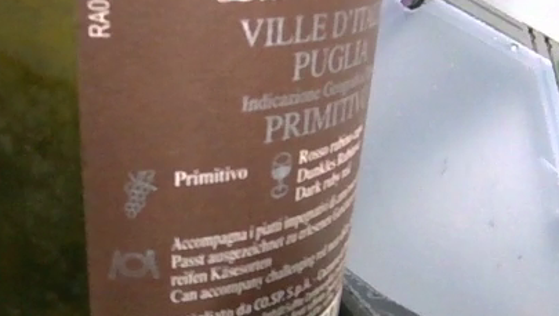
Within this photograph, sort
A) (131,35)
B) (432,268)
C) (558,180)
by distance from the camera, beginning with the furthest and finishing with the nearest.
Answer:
(558,180)
(432,268)
(131,35)

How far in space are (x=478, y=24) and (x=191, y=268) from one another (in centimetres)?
79.4

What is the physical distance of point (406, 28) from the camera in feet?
2.329

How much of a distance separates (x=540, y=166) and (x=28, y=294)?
0.715 meters

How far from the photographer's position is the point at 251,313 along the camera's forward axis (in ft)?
0.250

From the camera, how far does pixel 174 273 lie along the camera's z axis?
6.9 centimetres

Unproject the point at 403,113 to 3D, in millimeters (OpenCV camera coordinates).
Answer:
(120, -43, 627)

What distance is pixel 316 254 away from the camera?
0.270ft

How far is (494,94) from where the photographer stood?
73.6 centimetres

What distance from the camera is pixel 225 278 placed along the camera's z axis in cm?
7.2

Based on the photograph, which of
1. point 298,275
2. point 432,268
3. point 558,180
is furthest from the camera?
point 558,180

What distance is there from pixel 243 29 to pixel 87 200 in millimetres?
25

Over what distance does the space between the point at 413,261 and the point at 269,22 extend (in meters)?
0.491

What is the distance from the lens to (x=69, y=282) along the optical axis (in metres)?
0.067

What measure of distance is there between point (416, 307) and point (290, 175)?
1.520 feet

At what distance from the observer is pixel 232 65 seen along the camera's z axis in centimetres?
6.3

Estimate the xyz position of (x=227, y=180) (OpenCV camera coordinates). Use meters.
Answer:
(-0.006, 0.003, 0.068)

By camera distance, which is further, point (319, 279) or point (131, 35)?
point (319, 279)

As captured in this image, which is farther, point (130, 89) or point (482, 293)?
point (482, 293)

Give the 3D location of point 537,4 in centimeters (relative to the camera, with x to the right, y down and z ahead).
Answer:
(33.0, -19.9, 85.4)

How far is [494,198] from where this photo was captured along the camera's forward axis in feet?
2.097

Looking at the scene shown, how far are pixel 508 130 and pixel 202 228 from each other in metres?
0.697

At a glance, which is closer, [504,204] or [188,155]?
[188,155]
